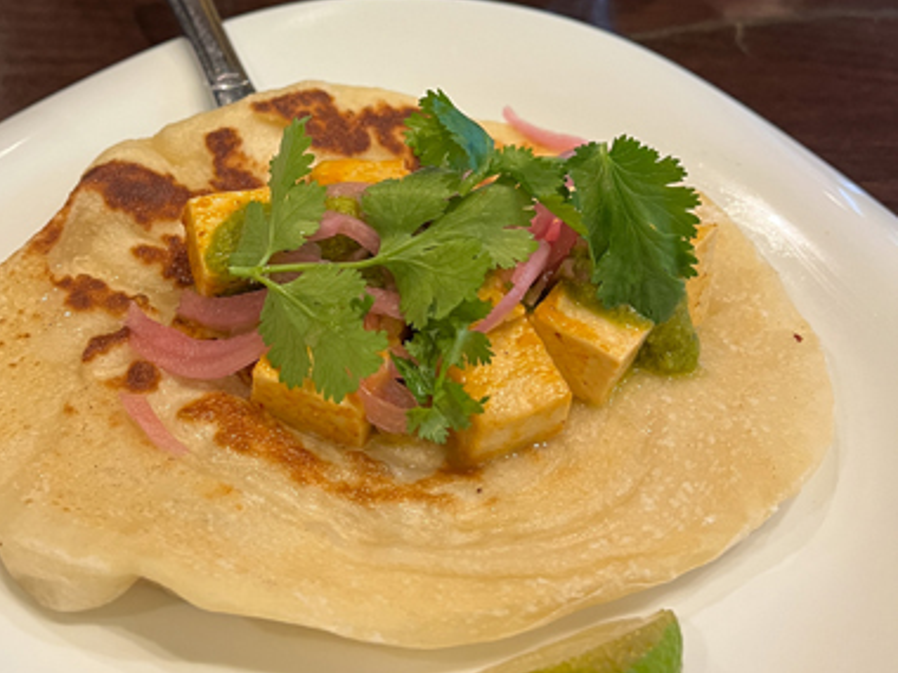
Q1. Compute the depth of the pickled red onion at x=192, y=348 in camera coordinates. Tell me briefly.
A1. I'd estimate 0.278 m.

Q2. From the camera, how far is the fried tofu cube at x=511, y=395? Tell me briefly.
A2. It's about 0.262 m away.

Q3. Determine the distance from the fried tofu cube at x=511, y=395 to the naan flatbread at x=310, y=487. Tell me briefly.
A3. Approximately 0.043 m.

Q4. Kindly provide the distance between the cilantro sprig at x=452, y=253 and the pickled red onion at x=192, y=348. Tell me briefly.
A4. It's about 0.059 m.

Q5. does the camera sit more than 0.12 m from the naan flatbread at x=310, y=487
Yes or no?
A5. Yes.

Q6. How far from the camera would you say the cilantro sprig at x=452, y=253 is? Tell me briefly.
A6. Its depth is about 0.262 m.

